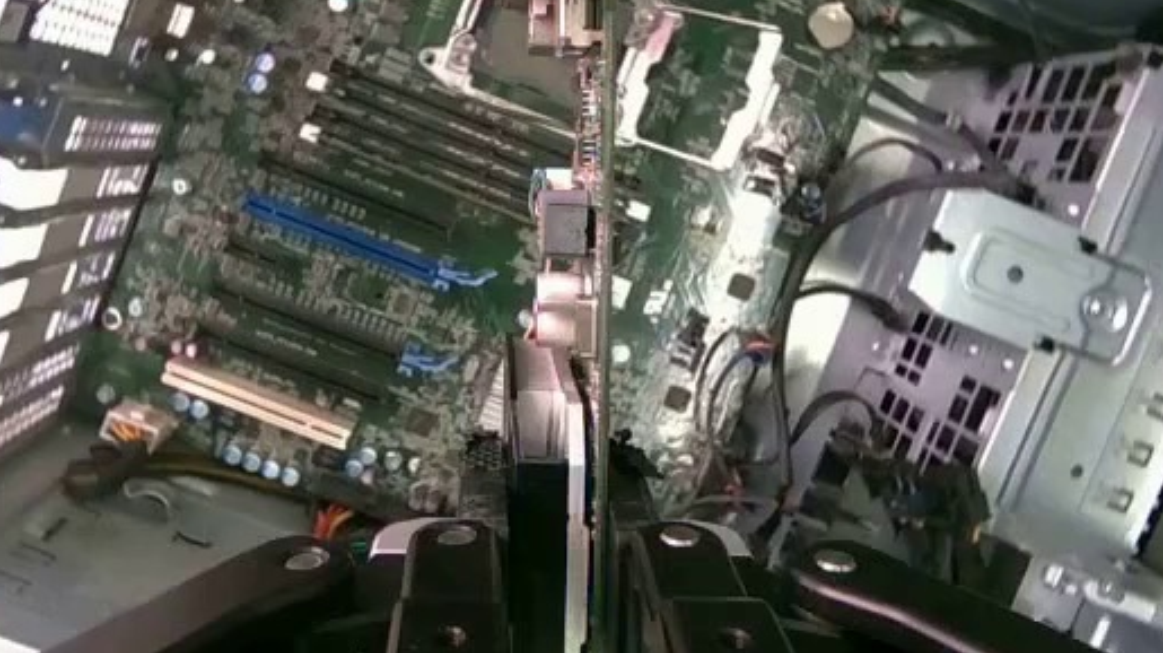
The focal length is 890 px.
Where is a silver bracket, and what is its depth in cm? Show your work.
Position in the image: (1010, 272)
Edges: (929, 239), (1136, 322)
Size in pixels = √((1136 - 929)² + (322 - 239)²) = 223 px
True size ≈ 8.5 cm
Depth = focal length × true size / size in pixels = 890 × 8.5 / 223 = 33.9 cm
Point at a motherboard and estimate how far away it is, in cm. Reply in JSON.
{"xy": [326, 283], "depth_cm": 39.7}
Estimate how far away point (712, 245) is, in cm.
40.1
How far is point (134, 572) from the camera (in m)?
0.31
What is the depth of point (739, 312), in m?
0.40
